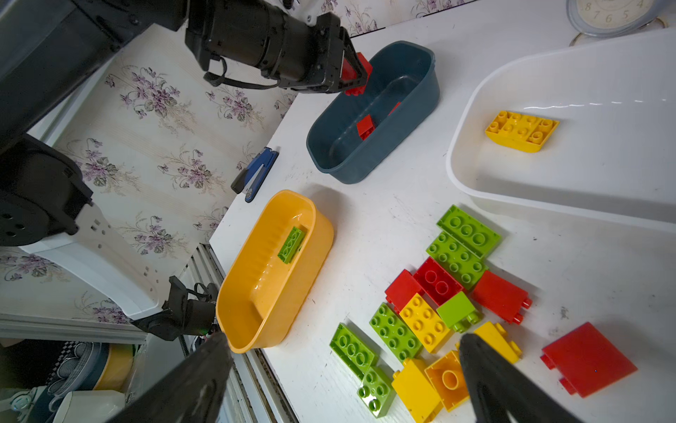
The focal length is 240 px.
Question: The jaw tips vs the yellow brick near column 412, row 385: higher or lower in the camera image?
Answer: The jaw tips are higher in the camera image.

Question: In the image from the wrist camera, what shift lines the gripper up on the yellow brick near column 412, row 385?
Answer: The move is 6.9 cm to the right and 15.5 cm down.

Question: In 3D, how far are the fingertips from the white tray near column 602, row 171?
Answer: Roughly 29.8 cm.

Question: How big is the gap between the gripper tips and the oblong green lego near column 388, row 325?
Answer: approx 21.3 cm

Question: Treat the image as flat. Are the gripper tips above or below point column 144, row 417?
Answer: In the image, the gripper tips are above point column 144, row 417.

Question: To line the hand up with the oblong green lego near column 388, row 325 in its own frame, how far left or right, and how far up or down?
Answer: The in-plane displacement from the gripper axis to the oblong green lego near column 388, row 325 amounts to 5.8 cm to the right and 15.6 cm down.

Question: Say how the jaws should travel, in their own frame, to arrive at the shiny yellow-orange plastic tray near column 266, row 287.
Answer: Measured from the fingertips in gripper coordinates, the shiny yellow-orange plastic tray near column 266, row 287 lies 14.5 cm to the left, 25.2 cm down and 29.4 cm forward.

